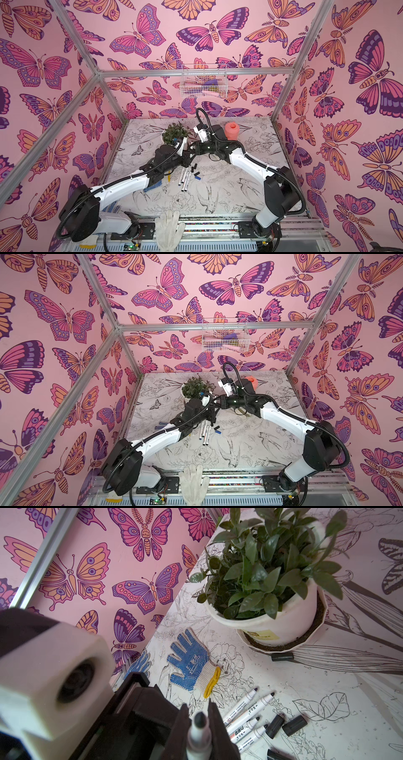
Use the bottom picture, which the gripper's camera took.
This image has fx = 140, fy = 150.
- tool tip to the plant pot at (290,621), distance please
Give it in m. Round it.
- around 0.18 m
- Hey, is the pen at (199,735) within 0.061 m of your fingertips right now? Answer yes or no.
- yes
